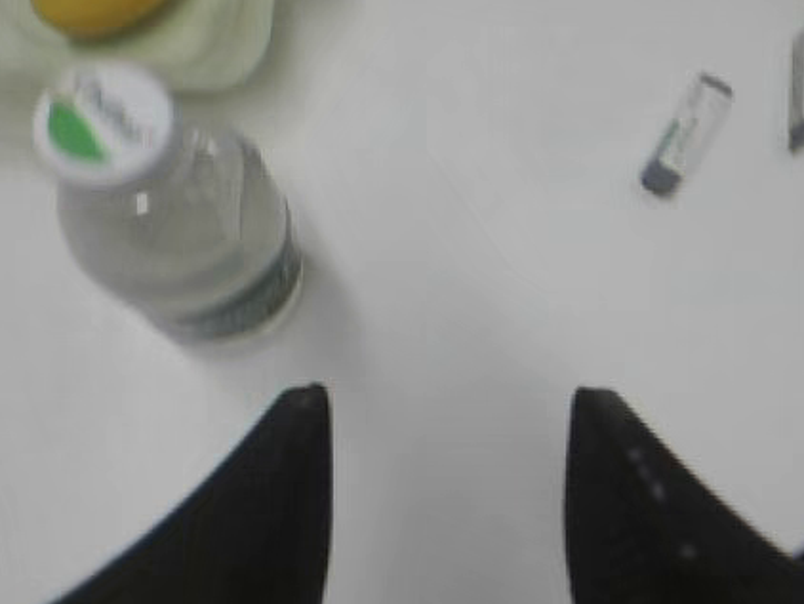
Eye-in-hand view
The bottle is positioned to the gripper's left.
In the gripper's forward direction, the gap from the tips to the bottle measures 0.13 meters.
